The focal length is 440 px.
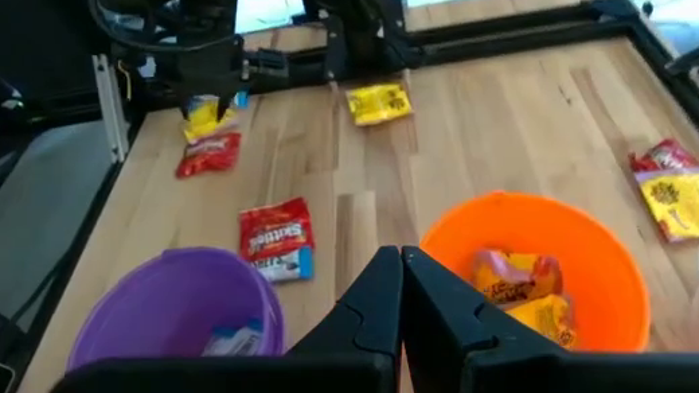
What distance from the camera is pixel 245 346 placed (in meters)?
0.392

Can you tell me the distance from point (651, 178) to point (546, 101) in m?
0.162

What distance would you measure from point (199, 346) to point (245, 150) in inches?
10.75

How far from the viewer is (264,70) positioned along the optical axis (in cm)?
48.9

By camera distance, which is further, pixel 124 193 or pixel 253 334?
pixel 124 193

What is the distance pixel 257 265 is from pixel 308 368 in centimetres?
43.0

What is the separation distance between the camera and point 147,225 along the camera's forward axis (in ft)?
1.768

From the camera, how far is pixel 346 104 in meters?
0.613

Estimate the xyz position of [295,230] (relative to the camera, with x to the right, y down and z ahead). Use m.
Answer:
(-0.058, 0.037, 0.477)

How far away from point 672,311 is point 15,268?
1.959 m

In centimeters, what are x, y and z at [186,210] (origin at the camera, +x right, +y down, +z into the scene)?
(-20.0, 1.7, 54.3)

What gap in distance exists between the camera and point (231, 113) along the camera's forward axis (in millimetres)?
652

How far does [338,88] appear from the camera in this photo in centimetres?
63.8

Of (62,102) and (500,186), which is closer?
(500,186)

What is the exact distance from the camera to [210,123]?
62.3 cm

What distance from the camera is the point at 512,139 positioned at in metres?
0.511

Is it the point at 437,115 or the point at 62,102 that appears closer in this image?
the point at 437,115

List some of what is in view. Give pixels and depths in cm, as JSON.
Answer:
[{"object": "orange cup", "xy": [610, 283], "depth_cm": 29.1}]
